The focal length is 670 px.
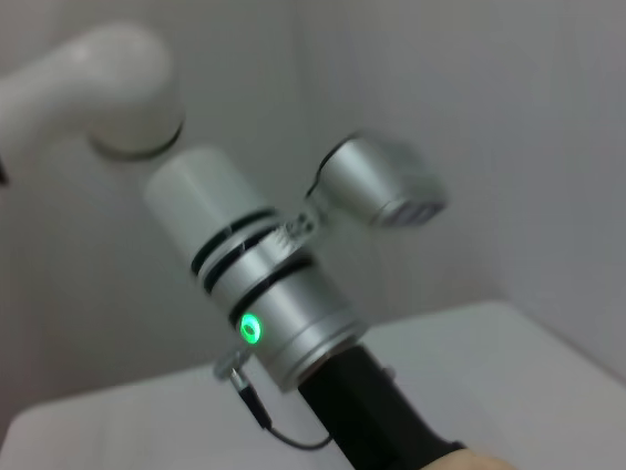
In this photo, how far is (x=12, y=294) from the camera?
1064 mm

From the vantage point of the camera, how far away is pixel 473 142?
2.567ft

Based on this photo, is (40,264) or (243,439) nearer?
(243,439)

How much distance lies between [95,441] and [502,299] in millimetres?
474

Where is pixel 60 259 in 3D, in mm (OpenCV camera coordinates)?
(-386, 38, 1049)

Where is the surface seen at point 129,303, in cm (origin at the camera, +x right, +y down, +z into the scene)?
(-29.3, 10.9, 108.6)

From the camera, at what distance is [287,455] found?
1.910 feet

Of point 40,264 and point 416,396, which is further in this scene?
point 40,264

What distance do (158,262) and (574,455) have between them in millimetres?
696

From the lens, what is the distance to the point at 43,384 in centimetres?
113.9

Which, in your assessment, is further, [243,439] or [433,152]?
[433,152]

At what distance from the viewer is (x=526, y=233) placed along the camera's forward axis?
2.356ft

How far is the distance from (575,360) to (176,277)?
622mm

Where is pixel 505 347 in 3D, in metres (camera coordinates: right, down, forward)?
(0.204, 0.119, 0.709)

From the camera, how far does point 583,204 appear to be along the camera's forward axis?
2.029 feet

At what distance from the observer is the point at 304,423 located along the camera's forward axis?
2.033 ft

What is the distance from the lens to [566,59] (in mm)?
597

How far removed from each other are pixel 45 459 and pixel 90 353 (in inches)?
20.32

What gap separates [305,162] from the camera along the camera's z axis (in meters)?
1.175

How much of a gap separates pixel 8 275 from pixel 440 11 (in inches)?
29.21

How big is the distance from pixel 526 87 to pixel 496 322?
26.8 cm
